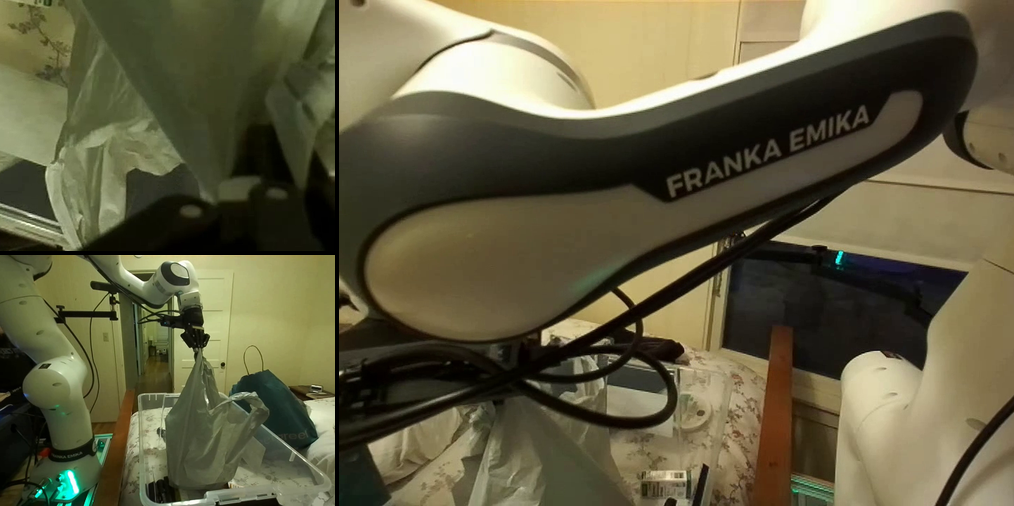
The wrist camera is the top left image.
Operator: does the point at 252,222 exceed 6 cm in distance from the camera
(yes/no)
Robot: Yes.
